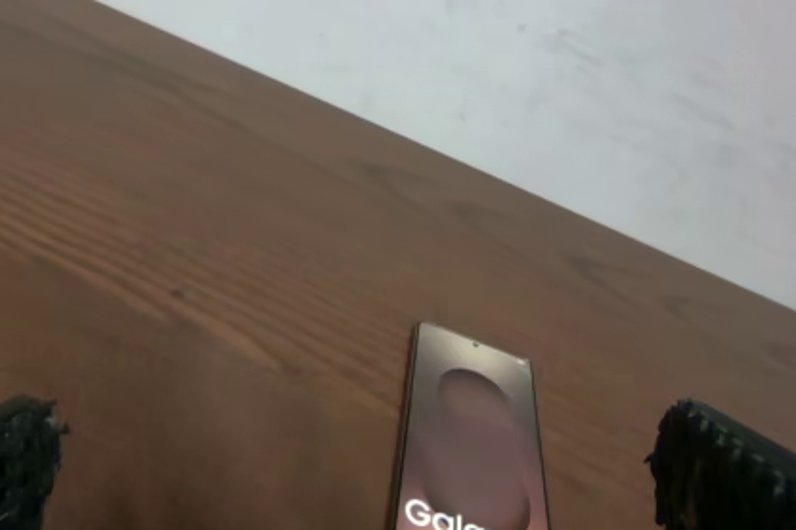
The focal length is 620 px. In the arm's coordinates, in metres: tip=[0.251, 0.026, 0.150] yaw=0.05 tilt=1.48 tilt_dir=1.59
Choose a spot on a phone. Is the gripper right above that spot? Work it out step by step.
Phone: at (467, 513)
Spot straight below the gripper: below the picture
Error right in the picture ≈ 0.112 m
Error up in the picture ≈ 0.106 m
Picture right, in the arm's axes = (cos(yaw), sin(yaw)) = (cos(0.05), sin(0.05)) = (0.999, 0.050)
Picture up, in the arm's axes = (-sin(yaw), cos(yaw)) = (-0.050, 0.999)
Move = error right * picture right + error up * picture up = 0.112 * (0.999, 0.050) + 0.106 * (-0.050, 0.999) = (0.107, 0.111) m
Target = tip + move = (0.251, 0.026) + (0.107, 0.111) = (0.358, 0.137) m
Distance to move = sqrt(0.107^2 + 0.111^2) = 0.154 m
Lined up (within 0.02 m)? 0.154 >= 0.02, so no
